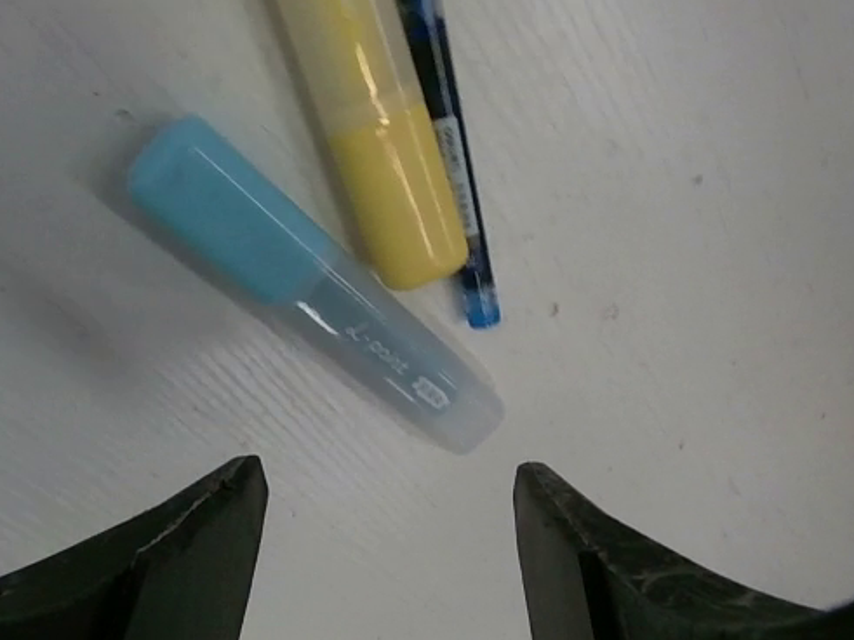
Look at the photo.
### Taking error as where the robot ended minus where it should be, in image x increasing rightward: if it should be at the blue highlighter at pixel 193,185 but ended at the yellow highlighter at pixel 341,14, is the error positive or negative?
Positive

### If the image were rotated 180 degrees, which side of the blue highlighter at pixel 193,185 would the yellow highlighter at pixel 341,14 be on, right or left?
Left

